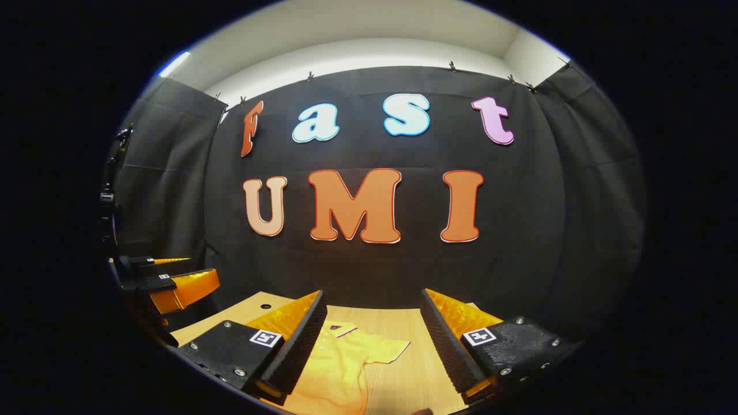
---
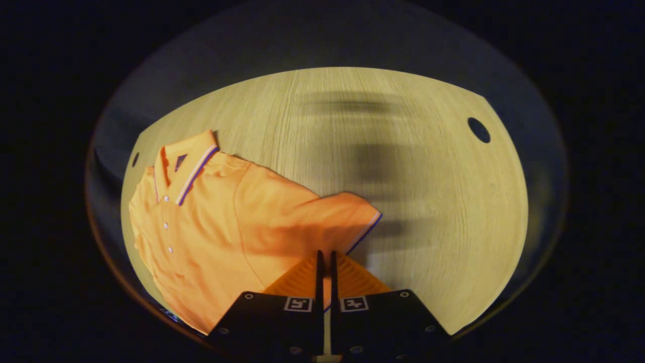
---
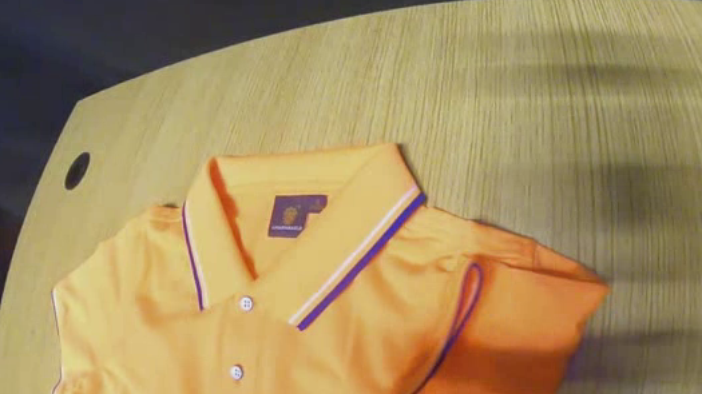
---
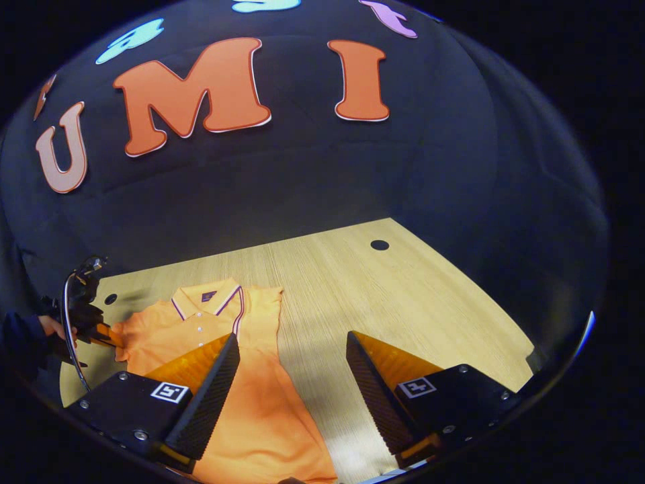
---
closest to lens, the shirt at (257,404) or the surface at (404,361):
the surface at (404,361)
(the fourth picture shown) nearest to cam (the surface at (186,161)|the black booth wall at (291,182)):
the surface at (186,161)
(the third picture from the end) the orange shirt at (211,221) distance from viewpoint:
143 mm
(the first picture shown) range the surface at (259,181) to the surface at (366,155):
507 mm
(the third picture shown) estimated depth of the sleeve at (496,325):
176 mm
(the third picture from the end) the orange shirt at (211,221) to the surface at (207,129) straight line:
158 mm
